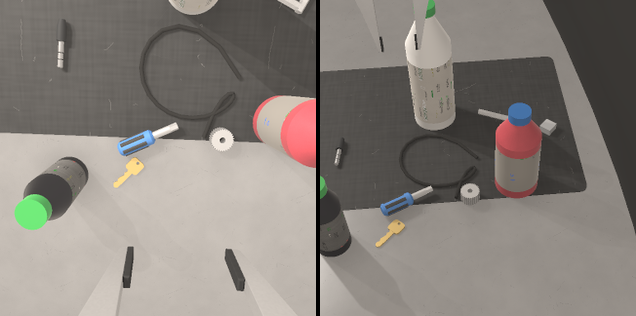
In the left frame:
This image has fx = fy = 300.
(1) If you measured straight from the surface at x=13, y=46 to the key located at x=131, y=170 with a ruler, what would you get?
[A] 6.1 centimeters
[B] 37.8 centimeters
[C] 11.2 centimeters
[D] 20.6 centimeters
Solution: D
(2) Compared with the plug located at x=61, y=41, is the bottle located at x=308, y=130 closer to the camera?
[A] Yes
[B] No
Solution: A
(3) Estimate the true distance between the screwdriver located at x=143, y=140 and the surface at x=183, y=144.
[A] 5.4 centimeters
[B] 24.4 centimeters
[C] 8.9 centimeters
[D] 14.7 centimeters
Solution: A
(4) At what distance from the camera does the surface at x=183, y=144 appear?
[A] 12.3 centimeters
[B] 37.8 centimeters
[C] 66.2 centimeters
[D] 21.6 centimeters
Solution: B
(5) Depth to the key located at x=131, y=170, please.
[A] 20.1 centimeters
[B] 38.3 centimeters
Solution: B
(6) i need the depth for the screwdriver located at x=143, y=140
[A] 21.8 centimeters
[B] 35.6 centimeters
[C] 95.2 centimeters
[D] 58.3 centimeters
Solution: B
